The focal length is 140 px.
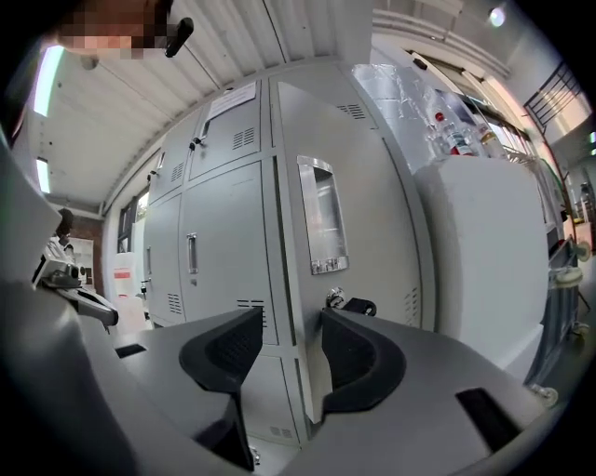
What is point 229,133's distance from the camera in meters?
0.349

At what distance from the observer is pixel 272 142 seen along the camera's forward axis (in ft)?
1.010

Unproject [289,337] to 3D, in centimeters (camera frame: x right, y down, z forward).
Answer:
(-1.5, 19.9, 25.1)

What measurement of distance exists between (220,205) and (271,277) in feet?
0.715

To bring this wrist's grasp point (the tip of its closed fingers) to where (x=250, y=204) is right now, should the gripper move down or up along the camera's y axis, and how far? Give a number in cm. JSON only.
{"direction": "up", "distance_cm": 12.9}

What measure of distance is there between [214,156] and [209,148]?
2.18 inches

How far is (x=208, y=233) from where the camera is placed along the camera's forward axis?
0.321 m

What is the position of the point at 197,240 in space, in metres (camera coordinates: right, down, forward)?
(-0.261, 0.003, 0.328)

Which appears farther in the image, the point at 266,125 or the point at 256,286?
the point at 266,125

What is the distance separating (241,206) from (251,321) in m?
0.274

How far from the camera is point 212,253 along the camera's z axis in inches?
12.28

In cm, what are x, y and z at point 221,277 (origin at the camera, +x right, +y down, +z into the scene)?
(-17.6, 9.0, 30.0)

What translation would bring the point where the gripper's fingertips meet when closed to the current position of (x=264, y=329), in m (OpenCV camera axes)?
(-0.060, 0.139, 0.157)

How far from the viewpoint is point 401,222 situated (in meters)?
0.197

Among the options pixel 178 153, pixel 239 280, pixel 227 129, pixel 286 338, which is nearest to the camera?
pixel 286 338

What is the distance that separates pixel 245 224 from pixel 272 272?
12.1 centimetres

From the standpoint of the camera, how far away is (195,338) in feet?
0.144

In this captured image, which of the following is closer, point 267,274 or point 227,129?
point 267,274

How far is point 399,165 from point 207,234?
1.551 ft

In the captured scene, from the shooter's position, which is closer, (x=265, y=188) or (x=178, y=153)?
(x=265, y=188)

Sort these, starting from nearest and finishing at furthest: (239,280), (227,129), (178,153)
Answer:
1. (239,280)
2. (227,129)
3. (178,153)

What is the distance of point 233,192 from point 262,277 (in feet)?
0.695

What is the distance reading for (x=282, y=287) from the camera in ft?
0.867

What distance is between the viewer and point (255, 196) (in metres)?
0.299

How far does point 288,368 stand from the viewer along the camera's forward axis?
24.2 centimetres

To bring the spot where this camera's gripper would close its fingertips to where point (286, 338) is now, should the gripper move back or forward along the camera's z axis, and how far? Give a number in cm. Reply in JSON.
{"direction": "forward", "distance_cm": 14.5}

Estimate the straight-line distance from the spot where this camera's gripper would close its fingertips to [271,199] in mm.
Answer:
234
